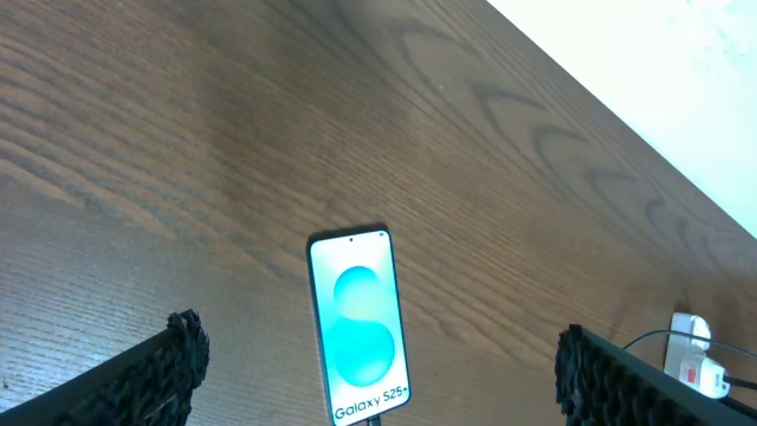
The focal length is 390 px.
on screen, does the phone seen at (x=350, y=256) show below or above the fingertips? Above
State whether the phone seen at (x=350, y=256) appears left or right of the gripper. Left
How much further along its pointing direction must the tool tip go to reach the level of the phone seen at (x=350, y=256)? Approximately 8.0 in
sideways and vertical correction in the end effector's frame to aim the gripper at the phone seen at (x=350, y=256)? 1.0 in to the left / 4.0 in down
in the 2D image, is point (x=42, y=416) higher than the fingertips No
